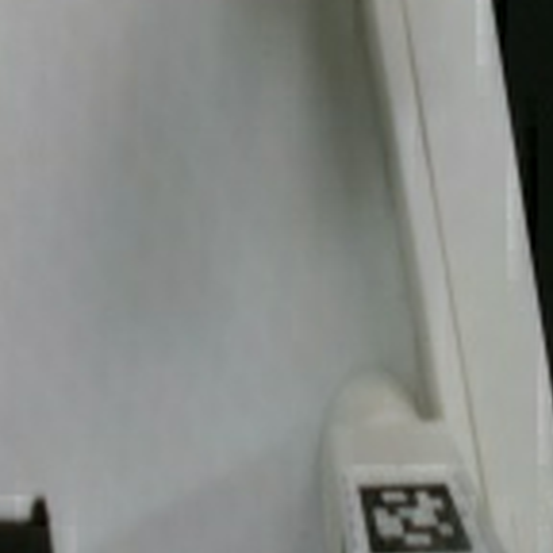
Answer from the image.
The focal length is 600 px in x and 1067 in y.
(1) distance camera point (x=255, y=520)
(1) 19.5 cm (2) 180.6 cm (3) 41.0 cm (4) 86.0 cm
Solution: (1)
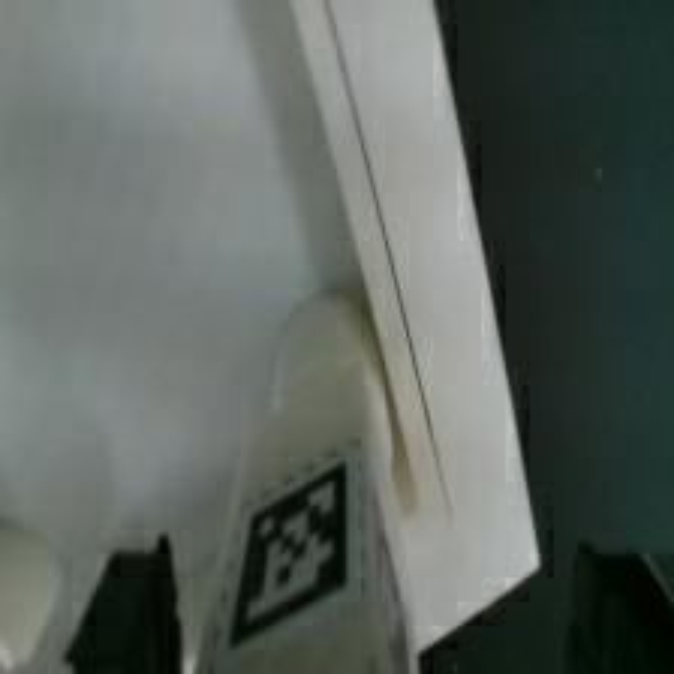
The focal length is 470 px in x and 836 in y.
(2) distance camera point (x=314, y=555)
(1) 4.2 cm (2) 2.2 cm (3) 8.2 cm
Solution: (3)
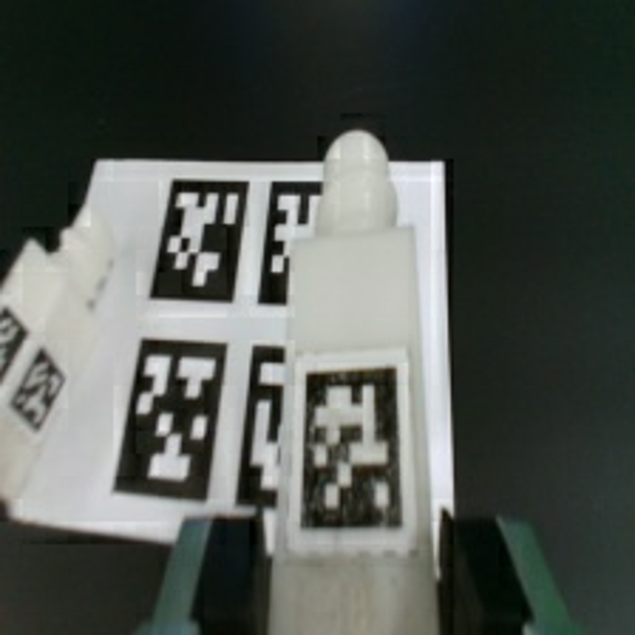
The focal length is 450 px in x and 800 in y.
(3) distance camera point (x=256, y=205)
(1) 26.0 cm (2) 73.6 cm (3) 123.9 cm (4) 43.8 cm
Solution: (1)
